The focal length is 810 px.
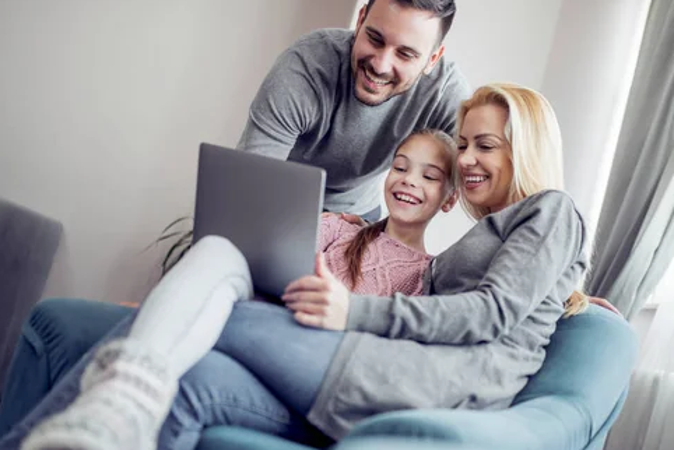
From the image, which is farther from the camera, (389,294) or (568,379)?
(389,294)

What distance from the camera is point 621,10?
2.88m

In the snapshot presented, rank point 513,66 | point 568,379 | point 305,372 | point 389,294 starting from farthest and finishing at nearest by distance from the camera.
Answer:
point 513,66
point 389,294
point 568,379
point 305,372

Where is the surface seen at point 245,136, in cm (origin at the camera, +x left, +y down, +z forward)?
(22, -21, 196)

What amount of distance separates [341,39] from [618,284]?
1.07 metres

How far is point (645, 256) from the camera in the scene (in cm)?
233

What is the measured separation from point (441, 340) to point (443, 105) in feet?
3.10

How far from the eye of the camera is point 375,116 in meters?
2.04

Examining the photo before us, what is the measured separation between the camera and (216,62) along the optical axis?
312 centimetres

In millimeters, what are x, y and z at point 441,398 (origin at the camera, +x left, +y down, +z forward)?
(-153, 256, 1186)

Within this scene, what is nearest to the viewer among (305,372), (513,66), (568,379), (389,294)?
(305,372)

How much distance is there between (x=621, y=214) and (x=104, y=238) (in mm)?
1838

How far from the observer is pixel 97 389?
895mm

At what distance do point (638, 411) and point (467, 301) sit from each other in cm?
119

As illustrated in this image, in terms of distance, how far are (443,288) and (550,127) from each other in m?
0.39

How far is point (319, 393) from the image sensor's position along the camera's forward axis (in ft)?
3.80

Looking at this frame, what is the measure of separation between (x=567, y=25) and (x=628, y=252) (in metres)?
0.97

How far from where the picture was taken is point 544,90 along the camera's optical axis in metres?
2.95

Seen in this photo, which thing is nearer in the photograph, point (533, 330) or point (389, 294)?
point (533, 330)

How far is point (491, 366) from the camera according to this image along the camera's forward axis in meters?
1.27

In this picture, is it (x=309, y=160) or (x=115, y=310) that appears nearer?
(x=115, y=310)

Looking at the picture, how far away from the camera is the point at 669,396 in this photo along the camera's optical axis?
2.13 meters

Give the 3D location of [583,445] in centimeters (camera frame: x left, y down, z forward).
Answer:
(-40, 36, 131)
